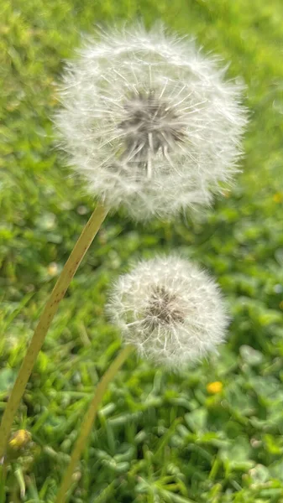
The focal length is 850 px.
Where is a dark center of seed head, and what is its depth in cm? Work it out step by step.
Pixel: (150, 125)
Edge pixels: (134, 95), (164, 152)
Apparent size = sqrt((164 - 134)^2 + (152 - 95)^2) = 64 px
Actual size: about 1.4 cm
Depth = focal length * actual size / apparent size = 850 * 1.4 / 64 = 18.6 cm
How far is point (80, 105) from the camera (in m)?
0.20
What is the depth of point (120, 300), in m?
0.23
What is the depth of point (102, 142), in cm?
18.9
